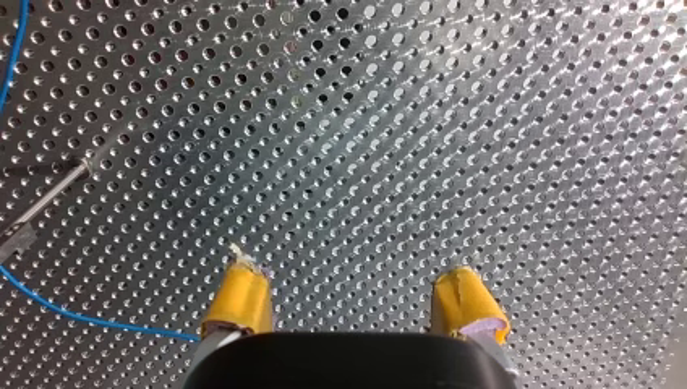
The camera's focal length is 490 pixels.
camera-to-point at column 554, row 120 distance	15 inches
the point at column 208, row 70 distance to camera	14 inches
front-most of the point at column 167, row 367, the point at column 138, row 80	the point at column 138, row 80
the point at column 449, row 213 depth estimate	17 inches
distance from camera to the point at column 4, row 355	19 inches
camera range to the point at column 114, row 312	18 inches
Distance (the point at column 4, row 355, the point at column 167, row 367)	6 inches
